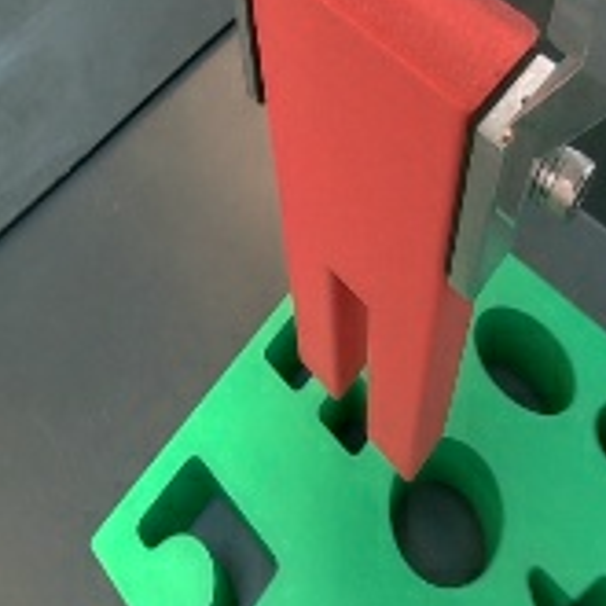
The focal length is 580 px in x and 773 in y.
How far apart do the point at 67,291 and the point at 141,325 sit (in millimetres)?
58

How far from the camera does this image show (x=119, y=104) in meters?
0.446

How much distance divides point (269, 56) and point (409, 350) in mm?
72

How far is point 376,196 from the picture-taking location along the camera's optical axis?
0.136 metres

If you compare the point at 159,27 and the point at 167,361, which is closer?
the point at 167,361

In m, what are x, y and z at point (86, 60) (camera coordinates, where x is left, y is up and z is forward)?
(0.163, 0.138, 0.436)

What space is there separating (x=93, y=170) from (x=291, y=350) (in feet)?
0.677

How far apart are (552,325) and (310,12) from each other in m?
0.220

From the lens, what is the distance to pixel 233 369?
30.1 cm

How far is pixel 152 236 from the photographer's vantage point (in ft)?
1.323

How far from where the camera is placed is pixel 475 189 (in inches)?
4.33

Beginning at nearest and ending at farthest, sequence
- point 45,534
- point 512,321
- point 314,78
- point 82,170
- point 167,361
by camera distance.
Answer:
1. point 314,78
2. point 512,321
3. point 45,534
4. point 167,361
5. point 82,170

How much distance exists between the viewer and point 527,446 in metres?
0.267

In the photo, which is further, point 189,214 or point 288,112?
point 189,214

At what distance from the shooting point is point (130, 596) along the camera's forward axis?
262 millimetres

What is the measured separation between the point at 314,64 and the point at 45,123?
0.357 metres

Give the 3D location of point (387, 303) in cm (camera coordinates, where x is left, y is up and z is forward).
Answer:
(-2.4, 0.0, 16.0)

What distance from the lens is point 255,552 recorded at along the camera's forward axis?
0.306 metres

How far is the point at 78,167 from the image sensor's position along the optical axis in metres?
0.437

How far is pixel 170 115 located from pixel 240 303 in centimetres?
14.6

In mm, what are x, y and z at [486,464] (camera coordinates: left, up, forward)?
(-87, -57, 268)

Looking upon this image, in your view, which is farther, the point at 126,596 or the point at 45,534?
the point at 45,534

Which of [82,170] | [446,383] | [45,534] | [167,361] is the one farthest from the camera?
[82,170]
